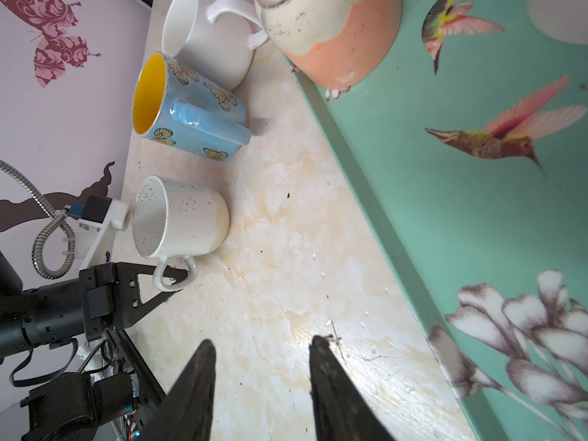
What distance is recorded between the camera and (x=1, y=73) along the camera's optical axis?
394 millimetres

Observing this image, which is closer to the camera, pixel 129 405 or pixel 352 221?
pixel 352 221

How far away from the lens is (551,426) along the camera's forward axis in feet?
0.52

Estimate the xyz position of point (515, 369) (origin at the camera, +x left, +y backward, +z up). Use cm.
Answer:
(-12.6, -16.7, -8.0)

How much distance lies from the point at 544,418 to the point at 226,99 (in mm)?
341

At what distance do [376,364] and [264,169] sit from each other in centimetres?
20.8

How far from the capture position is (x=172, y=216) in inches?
9.85

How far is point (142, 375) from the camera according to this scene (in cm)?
41.7

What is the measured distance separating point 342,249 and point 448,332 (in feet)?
0.29

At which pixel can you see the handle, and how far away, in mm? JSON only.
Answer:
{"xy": [175, 273], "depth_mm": 292}

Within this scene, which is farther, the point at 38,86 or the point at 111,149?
the point at 111,149

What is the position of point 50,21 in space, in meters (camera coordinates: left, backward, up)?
(0.506, -0.431, 0.388)

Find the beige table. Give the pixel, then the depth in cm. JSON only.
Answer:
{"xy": [280, 229], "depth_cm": 27.3}

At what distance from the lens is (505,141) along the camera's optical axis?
0.565 feet

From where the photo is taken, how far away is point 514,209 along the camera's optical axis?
0.554 ft

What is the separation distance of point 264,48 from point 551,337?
0.35 meters

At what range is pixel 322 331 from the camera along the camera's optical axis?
0.24m

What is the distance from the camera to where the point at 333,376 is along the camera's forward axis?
0.08 metres

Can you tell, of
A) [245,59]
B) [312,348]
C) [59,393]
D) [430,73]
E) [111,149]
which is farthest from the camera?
[111,149]

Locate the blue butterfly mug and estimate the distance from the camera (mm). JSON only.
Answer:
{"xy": [192, 110], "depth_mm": 218}
